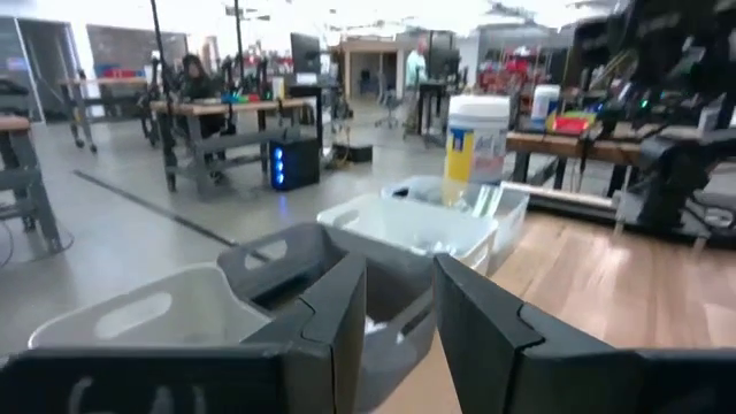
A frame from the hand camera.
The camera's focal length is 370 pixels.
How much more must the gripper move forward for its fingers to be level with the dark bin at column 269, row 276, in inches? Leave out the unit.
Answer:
10.7
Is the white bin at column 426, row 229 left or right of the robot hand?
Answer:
right
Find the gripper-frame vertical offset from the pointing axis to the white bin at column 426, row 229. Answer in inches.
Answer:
down by 5.8
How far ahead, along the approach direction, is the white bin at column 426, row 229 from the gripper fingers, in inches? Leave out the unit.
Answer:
15.2
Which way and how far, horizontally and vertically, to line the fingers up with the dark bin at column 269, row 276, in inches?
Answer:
left by 4.9; down by 6.2
